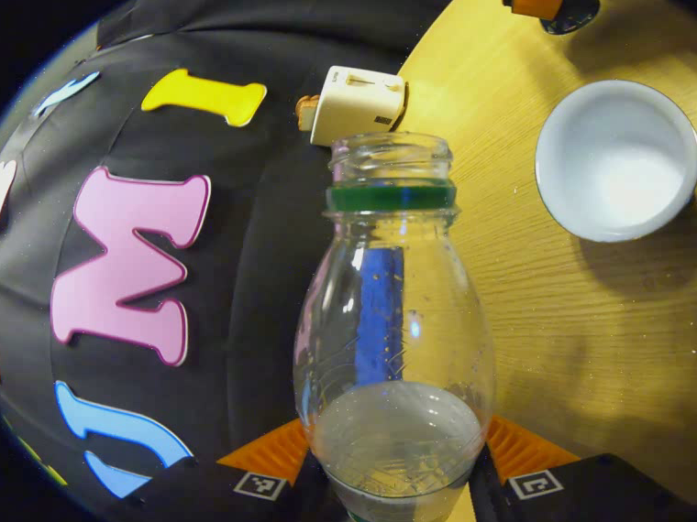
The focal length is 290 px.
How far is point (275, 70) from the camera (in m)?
0.424
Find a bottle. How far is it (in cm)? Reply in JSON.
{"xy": [395, 363], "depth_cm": 7.2}
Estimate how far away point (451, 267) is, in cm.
7.7
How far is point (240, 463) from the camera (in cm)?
7.2
